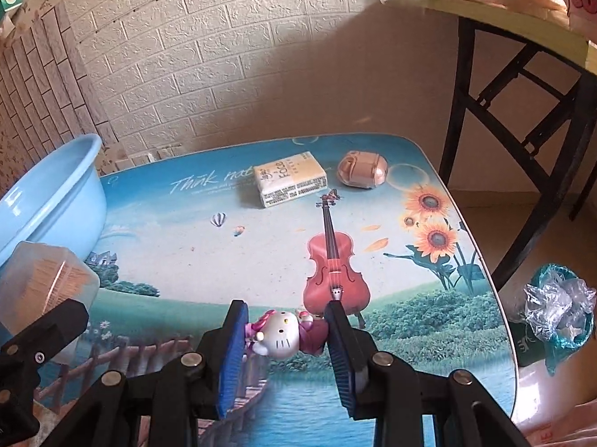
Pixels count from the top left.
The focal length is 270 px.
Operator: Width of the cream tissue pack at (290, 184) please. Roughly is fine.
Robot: 6cm.
